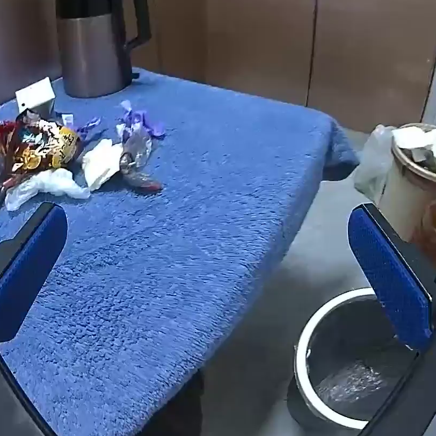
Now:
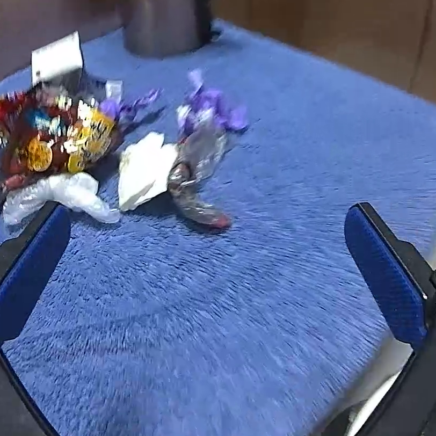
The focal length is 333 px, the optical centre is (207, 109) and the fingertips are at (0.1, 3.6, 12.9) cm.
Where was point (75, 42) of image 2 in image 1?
[47, 81]
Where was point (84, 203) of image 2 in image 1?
[65, 187]
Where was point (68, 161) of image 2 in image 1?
[52, 160]
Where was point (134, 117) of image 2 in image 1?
[86, 136]
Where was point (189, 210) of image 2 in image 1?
[135, 179]
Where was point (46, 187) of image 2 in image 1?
[38, 180]
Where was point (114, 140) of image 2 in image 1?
[78, 148]
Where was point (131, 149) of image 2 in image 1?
[88, 154]
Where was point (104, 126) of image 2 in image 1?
[72, 137]
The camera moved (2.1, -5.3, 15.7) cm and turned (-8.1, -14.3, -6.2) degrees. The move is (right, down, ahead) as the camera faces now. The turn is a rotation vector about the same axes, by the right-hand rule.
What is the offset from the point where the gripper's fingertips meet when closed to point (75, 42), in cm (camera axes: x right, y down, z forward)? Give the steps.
Same point in image 1: (47, 81)
Lens distortion: too large to triangulate
Depth ≈ 28.8 cm
Right of the camera ≈ -12.3 cm
Down from the camera ≈ -6.3 cm
Offset = (right, down, depth) − fingertips = (-12.3, -6.3, 28.8) − (0.1, 3.6, 12.9) = (-12.4, -9.9, 15.9) cm
Between the fingers? no
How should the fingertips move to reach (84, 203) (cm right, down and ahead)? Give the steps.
Same point in image 1: (65, 187)
Lens distortion: significant, but it mostly cancels in the depth
With the camera's turn undone = (65, 187) rotated by (8.1, 14.3, 6.2) degrees = (153, 125)
Shift in y = 125 − 203 = -78 px
Pixels from centre = 125 − 109 = 16 px
Depth = (focal length × move down − pixels from centre × move ahead) ÷ shift = (333 × (-5.3) − 16 × 15.7) ÷ (-78) = (-1764.9 − 251.2) ÷ (-78) = -2016.1 ÷ (-78) = 25.8 cm
Right of the camera ≈ -10.4 cm
Down from the camera ≈ 7.9 cm
Offset = (right, down, depth) − fingertips = (-10.4, 7.9, 25.8) − (0.1, 3.6, 12.9) = (-10.5, 4.3, 12.9) cm
Between the fingers? no
